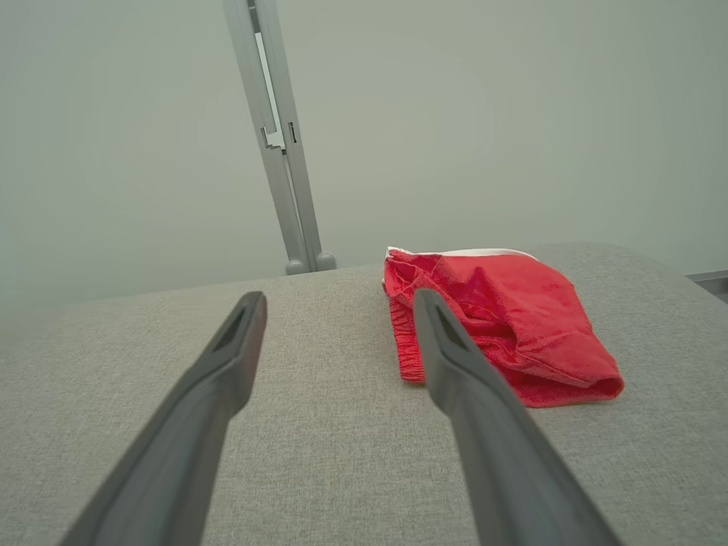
- From the camera's point of view, is the spot at pixel (164, 238) more than 10 in away?
a) No b) Yes
- b) Yes
- In this picture, how far from the camera is the spot at pixel (152, 212)?
a) 129.6 in b) 74.4 in c) 42.7 in d) 24.5 in
- d) 24.5 in
- Pick the farther one: the spot at pixel (381, 385) or the spot at pixel (111, 234).
a) the spot at pixel (111, 234) b) the spot at pixel (381, 385)
- a) the spot at pixel (111, 234)
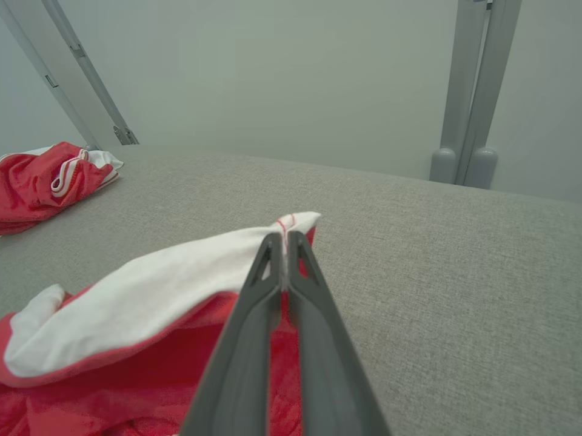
- From the camera's point of view, is the spot at pixel (13, 260) more than 5 in away?
a) Yes b) No
- a) Yes
- In this picture, how far from the camera is the spot at pixel (375, 212)?
a) 5.7 in b) 10.0 in
- b) 10.0 in
- Pick the farther one: the spot at pixel (451, 43) or the spot at pixel (88, 261).
a) the spot at pixel (451, 43) b) the spot at pixel (88, 261)
- a) the spot at pixel (451, 43)
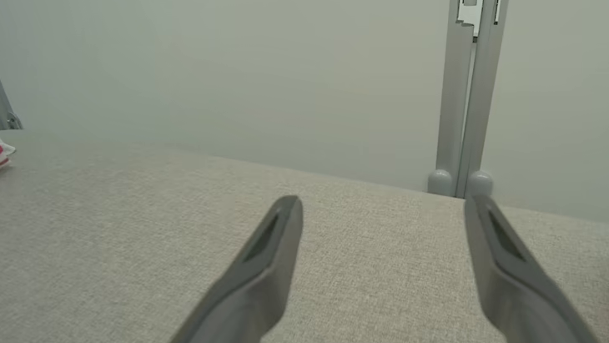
- From the camera's point of view, is the spot at pixel (246, 78) more than 10 in away?
a) No b) Yes
- b) Yes
- In this picture, how far from the camera is the spot at pixel (475, 46)?
a) 9.5 in b) 19.5 in c) 4.7 in d) 39.9 in
- b) 19.5 in
- Pick the farther one: the spot at pixel (16, 264) or the spot at pixel (74, 2).
a) the spot at pixel (16, 264) b) the spot at pixel (74, 2)
- b) the spot at pixel (74, 2)
